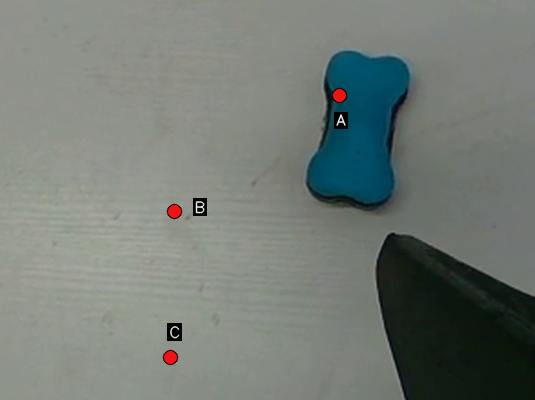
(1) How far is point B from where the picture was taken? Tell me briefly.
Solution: In camera coordinates, point B has a depth of 353 millimetres.
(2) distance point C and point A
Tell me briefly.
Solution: As the crow flies, point C to point A is 146 millimetres.
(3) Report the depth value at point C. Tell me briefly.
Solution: Point C lies at roughly 339 millimetres from the camera.
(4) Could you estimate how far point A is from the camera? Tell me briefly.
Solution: In this image, the depth of point A is roughly 337 millimetres.
